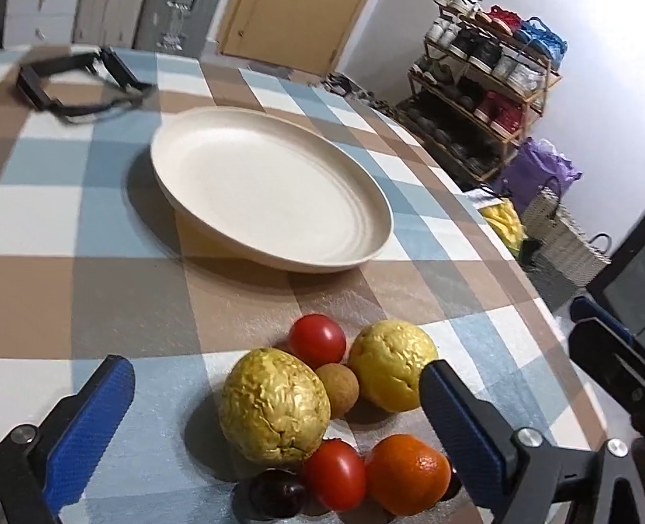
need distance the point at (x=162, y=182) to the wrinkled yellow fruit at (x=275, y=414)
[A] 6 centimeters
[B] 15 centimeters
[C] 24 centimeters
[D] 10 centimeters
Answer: B
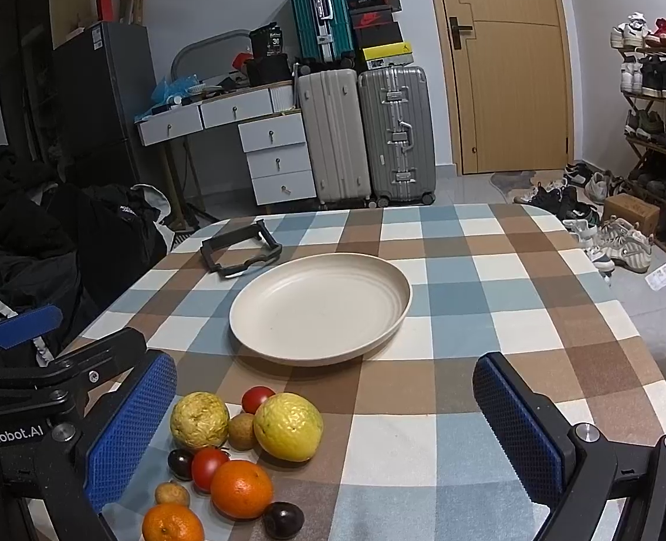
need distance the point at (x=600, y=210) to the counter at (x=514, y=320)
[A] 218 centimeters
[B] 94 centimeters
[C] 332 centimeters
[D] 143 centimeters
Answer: D
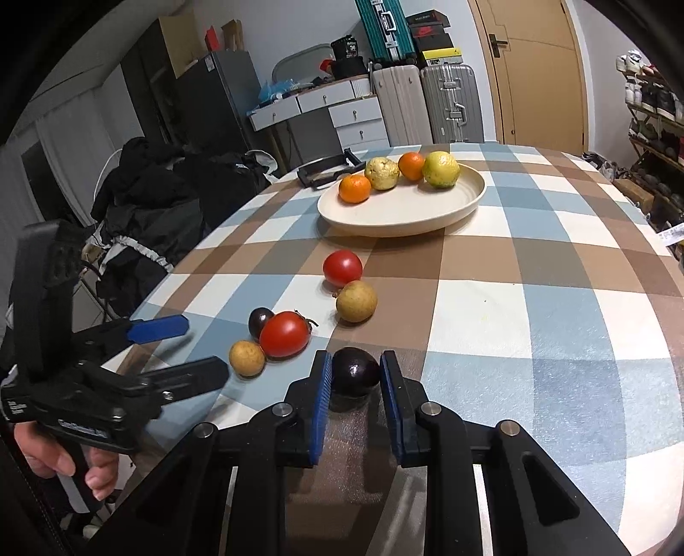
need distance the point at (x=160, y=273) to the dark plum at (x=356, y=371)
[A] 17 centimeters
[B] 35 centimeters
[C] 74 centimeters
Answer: C
